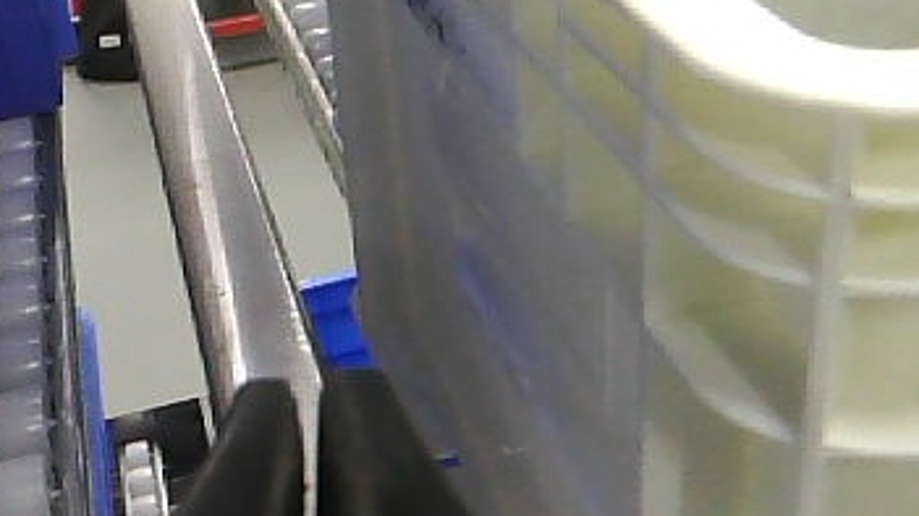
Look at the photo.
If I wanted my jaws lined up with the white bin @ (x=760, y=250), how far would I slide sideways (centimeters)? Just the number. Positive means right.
5.7
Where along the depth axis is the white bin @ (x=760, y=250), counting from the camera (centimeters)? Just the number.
16.1
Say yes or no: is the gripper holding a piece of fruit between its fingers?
No, it isn't.
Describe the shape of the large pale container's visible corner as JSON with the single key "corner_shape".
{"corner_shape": "rounded"}
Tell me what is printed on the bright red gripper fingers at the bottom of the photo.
The gripper fingers are black, not red.
